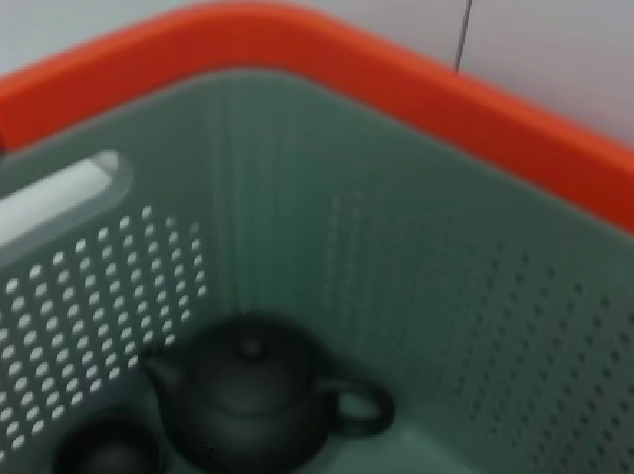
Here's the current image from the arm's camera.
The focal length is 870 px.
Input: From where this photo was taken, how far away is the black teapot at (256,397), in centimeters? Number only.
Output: 36.9
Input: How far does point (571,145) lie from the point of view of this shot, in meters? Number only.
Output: 0.276
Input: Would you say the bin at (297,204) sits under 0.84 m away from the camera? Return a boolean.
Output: True
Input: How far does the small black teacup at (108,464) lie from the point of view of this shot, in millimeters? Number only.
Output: 381
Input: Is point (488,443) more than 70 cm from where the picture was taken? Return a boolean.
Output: False
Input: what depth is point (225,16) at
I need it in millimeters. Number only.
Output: 318
